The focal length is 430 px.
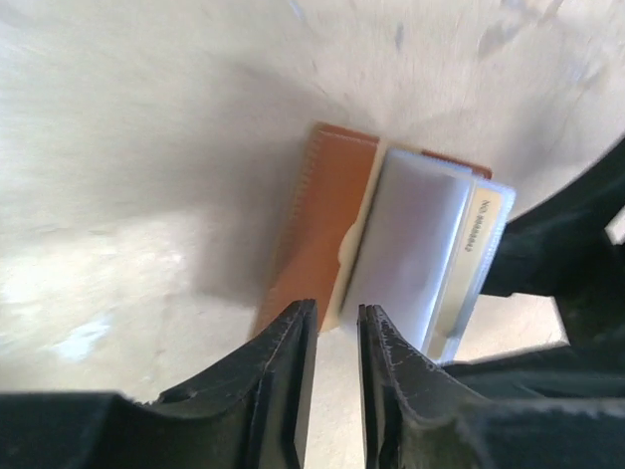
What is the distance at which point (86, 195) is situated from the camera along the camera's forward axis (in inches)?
6.56

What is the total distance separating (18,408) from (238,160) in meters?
0.158

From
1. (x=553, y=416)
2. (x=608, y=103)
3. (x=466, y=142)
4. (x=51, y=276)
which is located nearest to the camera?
(x=553, y=416)

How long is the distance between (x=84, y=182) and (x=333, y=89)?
108 mm

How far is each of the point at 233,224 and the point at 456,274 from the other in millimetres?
101

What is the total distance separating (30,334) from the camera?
0.174 m

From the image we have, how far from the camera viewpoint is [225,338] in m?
0.213

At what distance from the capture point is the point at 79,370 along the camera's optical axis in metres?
0.188

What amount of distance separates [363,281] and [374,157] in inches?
2.41

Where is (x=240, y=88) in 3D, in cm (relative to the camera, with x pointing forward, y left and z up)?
(17.7, 2.8, 5.9)

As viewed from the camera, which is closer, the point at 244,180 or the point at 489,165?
the point at 244,180

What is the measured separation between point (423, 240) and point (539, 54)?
14.9 centimetres

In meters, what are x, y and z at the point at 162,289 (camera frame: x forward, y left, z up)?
(0.191, 0.064, -0.024)

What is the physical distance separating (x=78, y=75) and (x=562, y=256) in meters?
0.214

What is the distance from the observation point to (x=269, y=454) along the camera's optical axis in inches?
3.15

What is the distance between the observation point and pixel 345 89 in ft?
0.643

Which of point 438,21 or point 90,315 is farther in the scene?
point 438,21

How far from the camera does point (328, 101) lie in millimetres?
195

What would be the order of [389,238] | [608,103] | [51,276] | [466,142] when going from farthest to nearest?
[608,103], [466,142], [389,238], [51,276]

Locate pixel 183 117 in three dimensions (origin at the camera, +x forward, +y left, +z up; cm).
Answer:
(17.2, 4.9, 4.5)

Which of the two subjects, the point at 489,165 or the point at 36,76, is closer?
the point at 36,76

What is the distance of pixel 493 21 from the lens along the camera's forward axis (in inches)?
8.59

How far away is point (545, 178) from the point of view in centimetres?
28.1
